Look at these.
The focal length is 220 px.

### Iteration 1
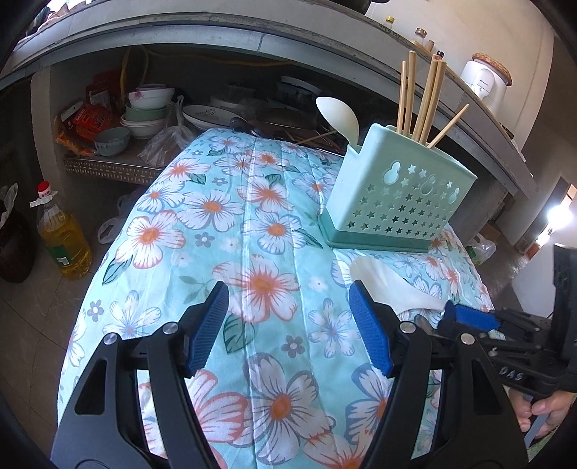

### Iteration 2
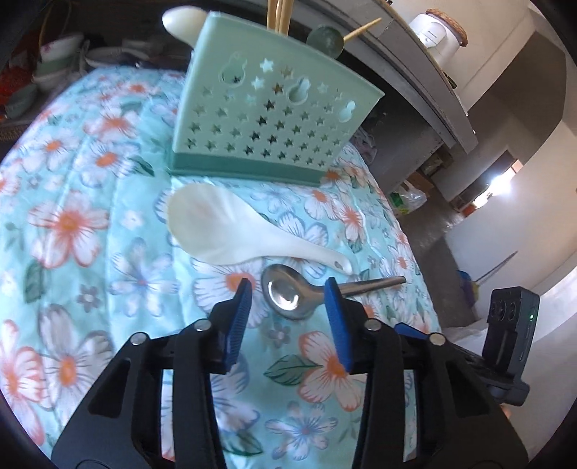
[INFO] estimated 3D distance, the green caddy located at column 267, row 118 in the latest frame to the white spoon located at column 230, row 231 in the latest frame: 100 millimeters
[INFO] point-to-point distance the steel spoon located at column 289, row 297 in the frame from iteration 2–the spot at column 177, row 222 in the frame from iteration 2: 97 millimeters
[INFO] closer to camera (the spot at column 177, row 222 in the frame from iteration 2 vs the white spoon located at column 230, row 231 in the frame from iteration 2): The spot at column 177, row 222 in the frame from iteration 2
